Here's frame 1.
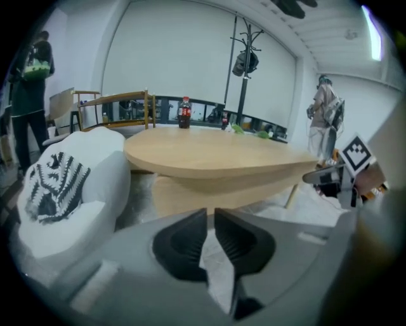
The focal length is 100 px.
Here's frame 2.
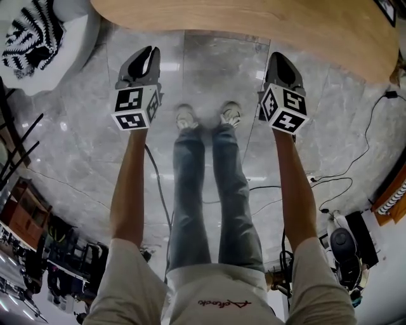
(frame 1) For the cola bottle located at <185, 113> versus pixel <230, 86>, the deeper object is pixel <230, 86>.
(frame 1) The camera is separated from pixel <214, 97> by 117.1 cm.
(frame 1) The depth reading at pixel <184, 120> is 44.6 cm.
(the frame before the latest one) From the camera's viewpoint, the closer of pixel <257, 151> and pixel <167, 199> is pixel <167, 199>.
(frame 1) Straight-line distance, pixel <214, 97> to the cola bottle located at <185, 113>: 99.3 cm.
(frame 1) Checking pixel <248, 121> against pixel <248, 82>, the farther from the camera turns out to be pixel <248, 121>.
